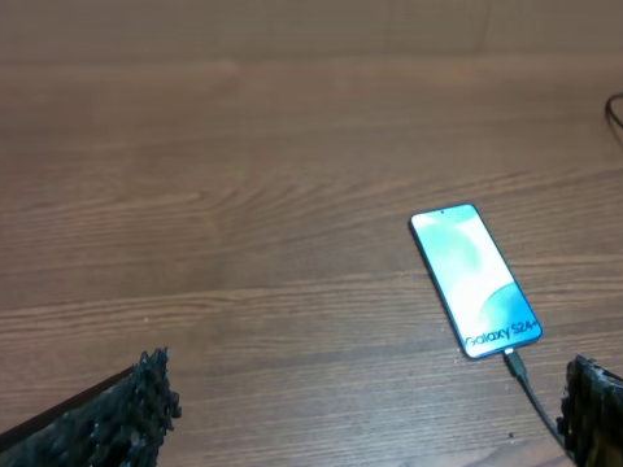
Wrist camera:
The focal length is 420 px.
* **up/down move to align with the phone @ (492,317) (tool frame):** 16.1 cm down
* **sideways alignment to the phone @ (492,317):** 11.0 cm right
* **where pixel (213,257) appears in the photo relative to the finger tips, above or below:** above
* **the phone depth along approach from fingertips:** 23.7 cm
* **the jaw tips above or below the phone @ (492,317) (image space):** below
